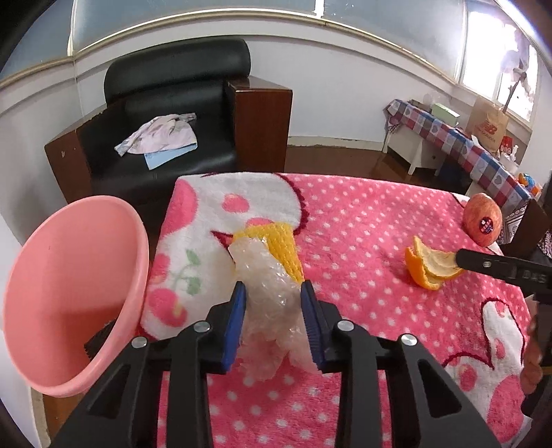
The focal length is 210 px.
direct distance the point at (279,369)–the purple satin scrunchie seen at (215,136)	can't see any purple satin scrunchie
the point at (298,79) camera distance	1.108m
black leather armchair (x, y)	(166,103)
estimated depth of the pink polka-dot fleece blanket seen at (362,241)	0.211m
